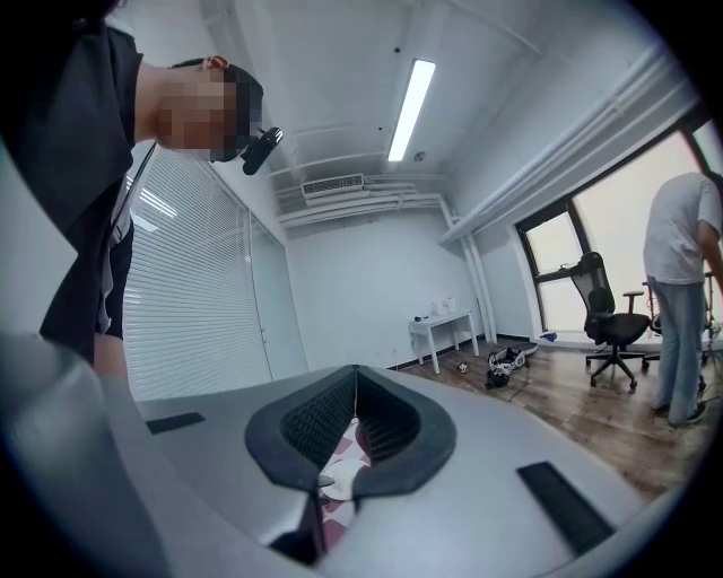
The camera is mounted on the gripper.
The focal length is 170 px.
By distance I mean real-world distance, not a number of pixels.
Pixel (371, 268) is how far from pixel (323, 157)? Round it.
Somewhere around 1.94 m.
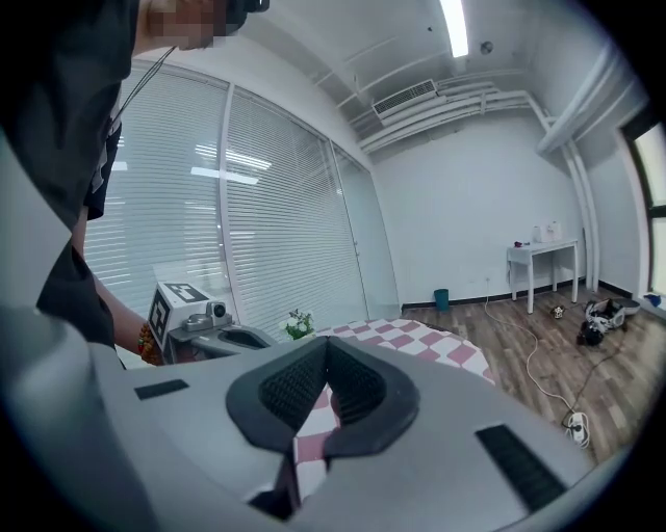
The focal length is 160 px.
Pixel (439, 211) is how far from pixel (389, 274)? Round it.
Somewhere around 1.25 m.
